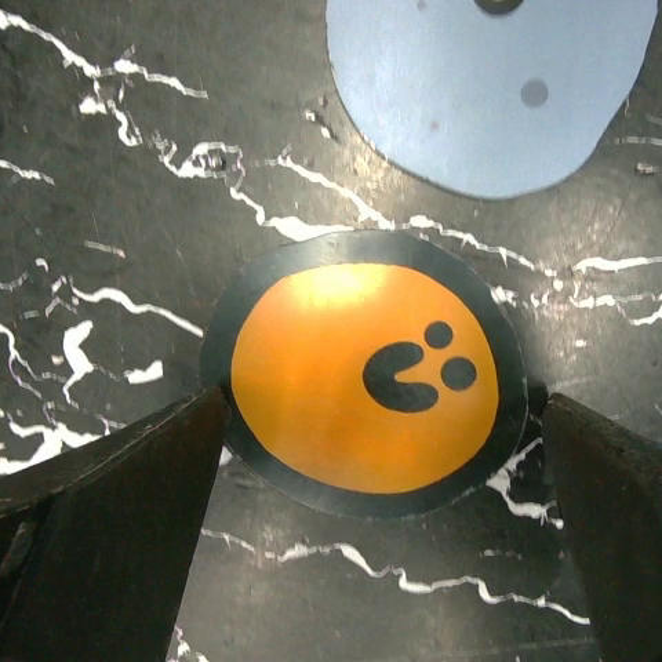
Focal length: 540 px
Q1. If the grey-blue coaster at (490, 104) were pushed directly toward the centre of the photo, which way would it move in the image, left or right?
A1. left

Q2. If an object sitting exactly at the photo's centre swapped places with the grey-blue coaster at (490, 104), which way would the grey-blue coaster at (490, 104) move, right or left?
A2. left

